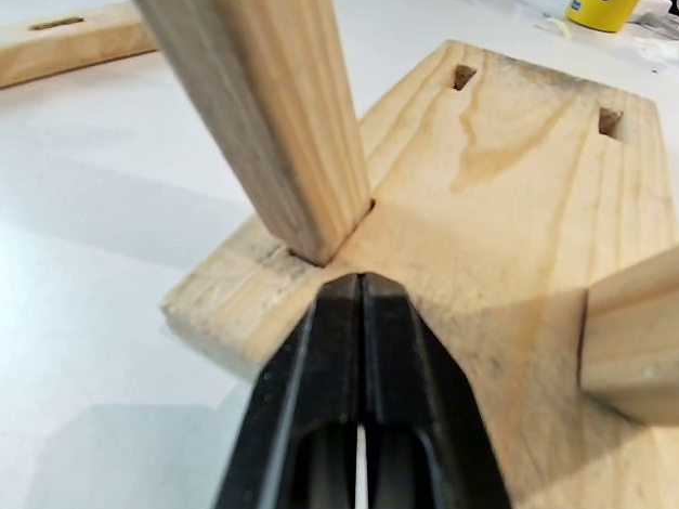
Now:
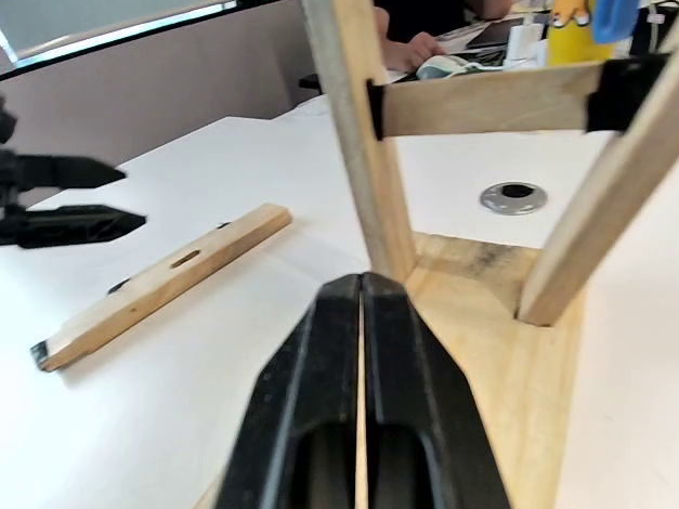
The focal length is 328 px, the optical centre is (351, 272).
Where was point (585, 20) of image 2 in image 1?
out of view
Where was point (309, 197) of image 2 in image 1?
out of view
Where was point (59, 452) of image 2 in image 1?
out of view
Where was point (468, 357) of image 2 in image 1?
[538, 198]
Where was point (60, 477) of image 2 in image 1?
out of view
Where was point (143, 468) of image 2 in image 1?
out of view
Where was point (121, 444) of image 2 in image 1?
out of view
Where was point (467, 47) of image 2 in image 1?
out of view
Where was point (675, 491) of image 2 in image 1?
out of view
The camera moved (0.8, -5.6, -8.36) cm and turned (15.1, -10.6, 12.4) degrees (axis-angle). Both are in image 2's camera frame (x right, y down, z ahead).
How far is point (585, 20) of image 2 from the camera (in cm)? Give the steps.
Match in image 1: out of view, so can't triangulate
Depth by eye ≈ 37.0 cm
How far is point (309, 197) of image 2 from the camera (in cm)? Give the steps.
Match in image 1: out of view, so can't triangulate
Depth by eye ≈ 40.9 cm
